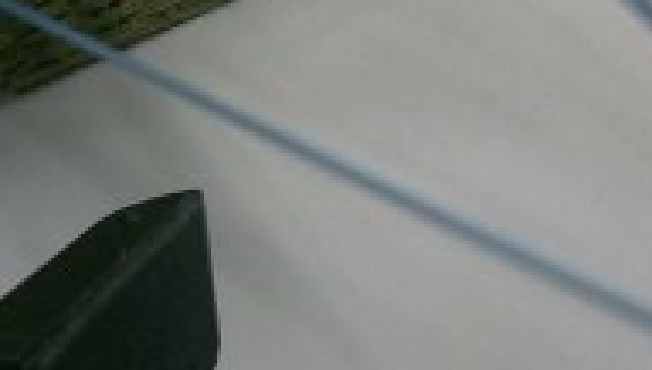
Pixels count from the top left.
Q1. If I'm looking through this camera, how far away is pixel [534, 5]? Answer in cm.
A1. 36.4 cm

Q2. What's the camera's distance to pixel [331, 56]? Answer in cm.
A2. 37.0 cm

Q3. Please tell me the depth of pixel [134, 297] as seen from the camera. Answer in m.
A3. 0.077 m

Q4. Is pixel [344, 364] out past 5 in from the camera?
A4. Yes

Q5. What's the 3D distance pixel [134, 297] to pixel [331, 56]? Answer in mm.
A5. 304 mm

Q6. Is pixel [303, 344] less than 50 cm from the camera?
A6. Yes

